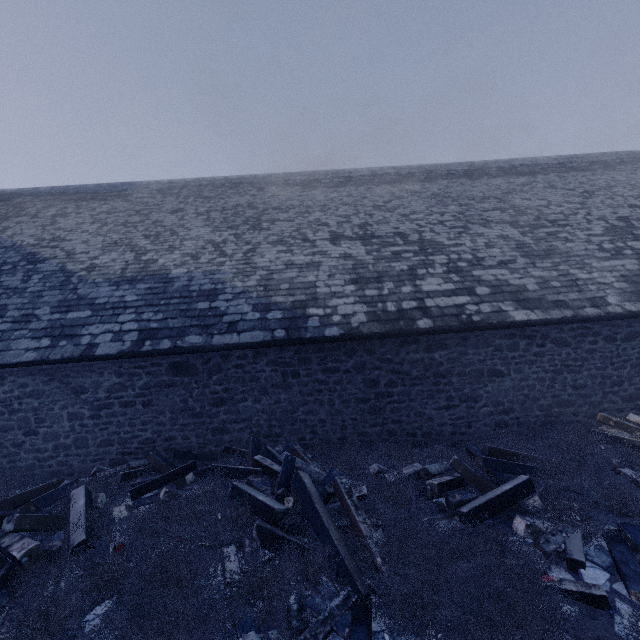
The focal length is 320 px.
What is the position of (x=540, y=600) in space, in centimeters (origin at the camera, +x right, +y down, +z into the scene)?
(236, 300, 342)

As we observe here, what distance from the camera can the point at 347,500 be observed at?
4.80 metres

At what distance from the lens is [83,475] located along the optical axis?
7059 millimetres

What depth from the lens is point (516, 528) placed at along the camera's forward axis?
4246mm

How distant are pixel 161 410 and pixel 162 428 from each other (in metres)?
0.40

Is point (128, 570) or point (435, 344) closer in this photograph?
point (128, 570)

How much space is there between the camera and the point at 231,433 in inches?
281

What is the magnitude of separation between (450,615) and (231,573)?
2.65m

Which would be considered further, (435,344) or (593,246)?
(593,246)

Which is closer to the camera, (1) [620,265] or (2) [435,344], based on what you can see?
(2) [435,344]

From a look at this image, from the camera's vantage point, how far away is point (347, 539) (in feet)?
14.7

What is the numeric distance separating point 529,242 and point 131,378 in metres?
11.1

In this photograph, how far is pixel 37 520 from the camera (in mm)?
4871

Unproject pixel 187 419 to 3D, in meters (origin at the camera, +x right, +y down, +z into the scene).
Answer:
(-2.93, 2.20, 7.08)

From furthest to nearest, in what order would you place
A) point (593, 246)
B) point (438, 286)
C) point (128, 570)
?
point (593, 246) > point (438, 286) > point (128, 570)

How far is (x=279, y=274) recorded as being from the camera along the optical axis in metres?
8.46

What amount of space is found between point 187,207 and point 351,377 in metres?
8.77

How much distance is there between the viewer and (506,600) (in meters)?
3.50

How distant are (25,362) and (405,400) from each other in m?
8.19

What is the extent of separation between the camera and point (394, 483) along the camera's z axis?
5316mm

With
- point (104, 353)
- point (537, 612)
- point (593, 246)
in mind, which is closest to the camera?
point (537, 612)

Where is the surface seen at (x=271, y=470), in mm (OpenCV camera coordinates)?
(-910, 2824, 6004)

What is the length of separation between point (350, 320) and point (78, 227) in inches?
383
